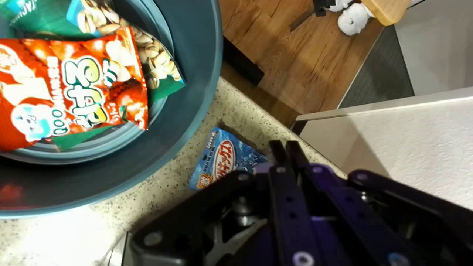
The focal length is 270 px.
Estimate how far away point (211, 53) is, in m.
0.268
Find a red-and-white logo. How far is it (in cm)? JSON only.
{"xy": [224, 162], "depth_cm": 36.5}
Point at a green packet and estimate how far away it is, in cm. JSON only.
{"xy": [64, 19], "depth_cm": 24.5}
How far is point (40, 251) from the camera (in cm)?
28.7
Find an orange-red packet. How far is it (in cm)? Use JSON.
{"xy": [72, 85], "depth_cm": 24.8}
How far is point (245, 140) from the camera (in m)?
0.392
